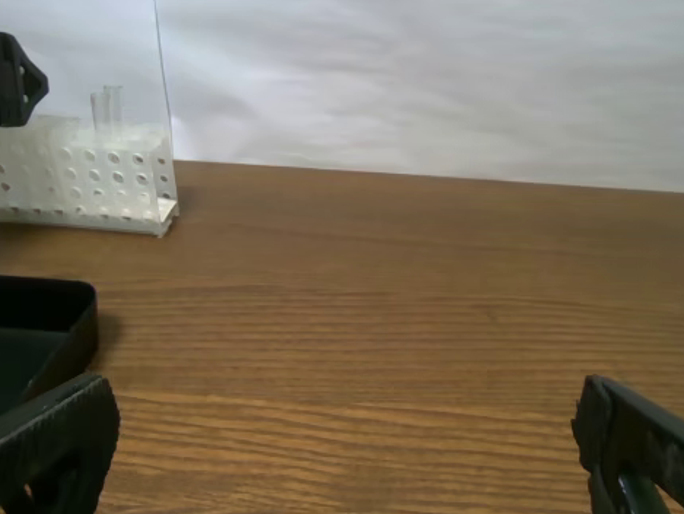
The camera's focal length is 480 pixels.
Input: Pushing the tube rightward: does that bring it nearer the image centre?
A) no
B) yes
Output: B
Input: Which half, bottom or top, does the tube occupy after the frame is given a three-quarter turn anticlockwise?
A) bottom
B) top
Output: B
